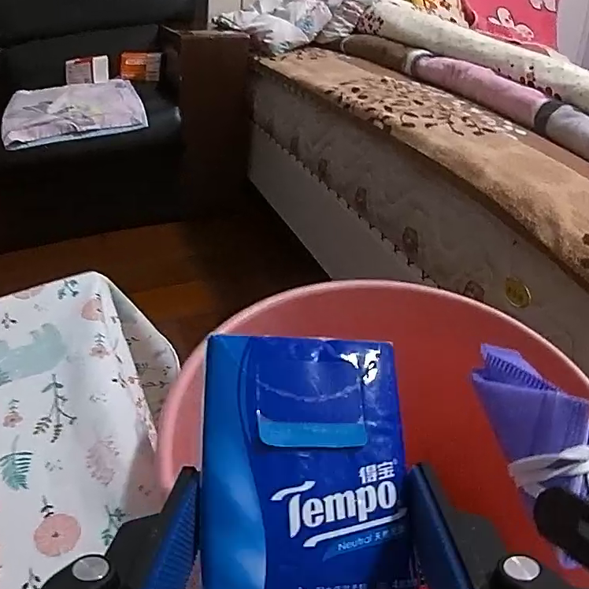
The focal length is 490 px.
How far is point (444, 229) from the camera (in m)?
0.648
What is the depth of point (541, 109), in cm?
68.8
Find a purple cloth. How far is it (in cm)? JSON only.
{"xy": [530, 413], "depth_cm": 16.0}
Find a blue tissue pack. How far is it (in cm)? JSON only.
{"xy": [302, 513], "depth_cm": 10.7}
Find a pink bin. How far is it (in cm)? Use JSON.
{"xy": [438, 331], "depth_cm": 28.2}
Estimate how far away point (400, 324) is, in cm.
28.3
